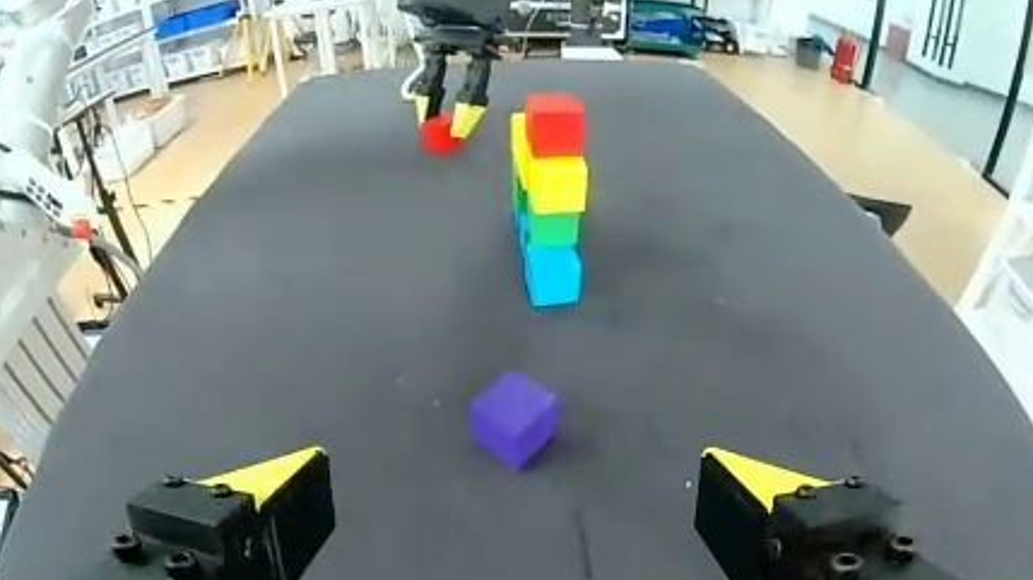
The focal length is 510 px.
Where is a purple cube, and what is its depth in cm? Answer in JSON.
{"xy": [514, 417], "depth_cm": 22.6}
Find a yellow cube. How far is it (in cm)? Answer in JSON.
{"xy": [557, 181], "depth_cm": 29.0}
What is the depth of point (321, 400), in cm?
26.2
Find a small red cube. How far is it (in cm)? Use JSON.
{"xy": [439, 140], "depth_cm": 49.9}
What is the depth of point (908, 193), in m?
2.15
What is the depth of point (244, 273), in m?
0.35
